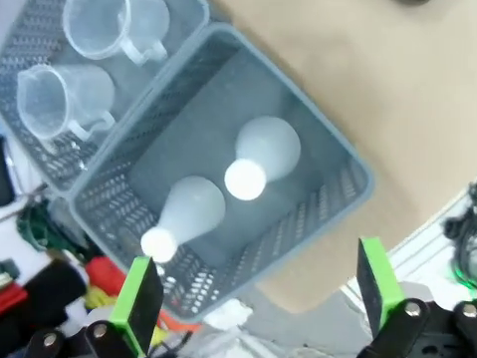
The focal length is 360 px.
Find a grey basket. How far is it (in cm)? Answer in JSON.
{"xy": [222, 84], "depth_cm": 46.6}
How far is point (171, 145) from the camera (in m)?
0.507
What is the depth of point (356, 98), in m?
0.427
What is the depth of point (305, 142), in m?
0.453
